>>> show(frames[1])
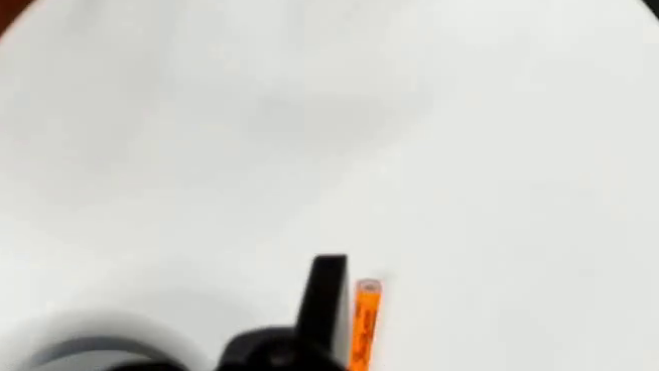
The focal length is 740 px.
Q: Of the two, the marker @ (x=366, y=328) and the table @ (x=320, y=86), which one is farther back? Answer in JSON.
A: {"result": "marker"}
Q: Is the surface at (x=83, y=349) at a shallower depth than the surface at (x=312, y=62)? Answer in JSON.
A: {"result": false}
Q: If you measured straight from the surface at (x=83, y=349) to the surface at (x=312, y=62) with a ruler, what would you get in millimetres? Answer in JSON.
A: {"result_mm": 287}
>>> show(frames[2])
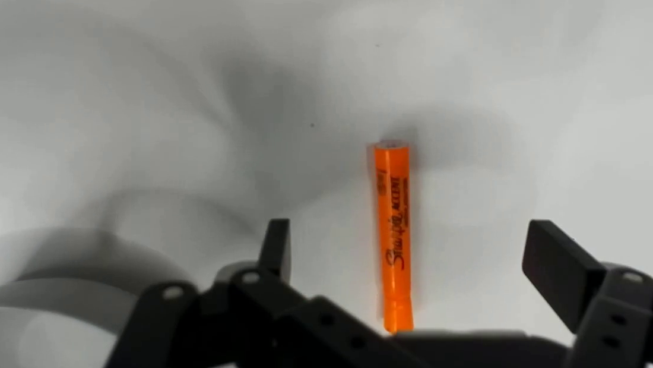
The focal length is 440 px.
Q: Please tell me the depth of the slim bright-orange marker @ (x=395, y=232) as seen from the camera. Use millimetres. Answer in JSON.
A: {"result_mm": 245}
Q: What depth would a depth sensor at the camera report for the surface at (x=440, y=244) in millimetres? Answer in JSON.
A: {"result_mm": 265}
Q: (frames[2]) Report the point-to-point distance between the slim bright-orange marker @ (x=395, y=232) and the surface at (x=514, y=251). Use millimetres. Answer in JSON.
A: {"result_mm": 82}
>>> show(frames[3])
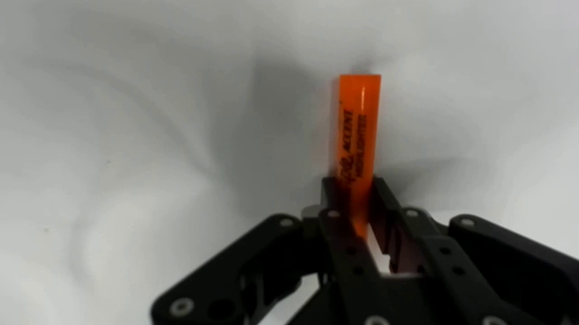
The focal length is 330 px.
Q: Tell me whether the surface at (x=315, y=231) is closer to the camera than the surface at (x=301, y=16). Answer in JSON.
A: {"result": true}
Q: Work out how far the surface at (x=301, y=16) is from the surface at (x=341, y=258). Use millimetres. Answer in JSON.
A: {"result_mm": 109}
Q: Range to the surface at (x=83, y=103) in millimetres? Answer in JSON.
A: {"result_mm": 160}
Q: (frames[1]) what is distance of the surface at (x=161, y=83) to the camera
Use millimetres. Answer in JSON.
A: {"result_mm": 500}
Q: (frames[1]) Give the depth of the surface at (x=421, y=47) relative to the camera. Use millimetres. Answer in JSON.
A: {"result_mm": 501}
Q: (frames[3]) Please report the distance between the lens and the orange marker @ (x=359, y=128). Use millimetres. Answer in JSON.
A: {"result_mm": 143}
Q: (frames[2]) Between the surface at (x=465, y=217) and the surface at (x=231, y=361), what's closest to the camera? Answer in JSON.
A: {"result": "surface at (x=231, y=361)"}
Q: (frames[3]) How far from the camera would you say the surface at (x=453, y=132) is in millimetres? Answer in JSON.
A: {"result_mm": 165}
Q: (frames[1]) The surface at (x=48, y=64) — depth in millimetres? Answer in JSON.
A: {"result_mm": 490}
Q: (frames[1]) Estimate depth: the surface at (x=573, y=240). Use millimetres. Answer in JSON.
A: {"result_mm": 585}
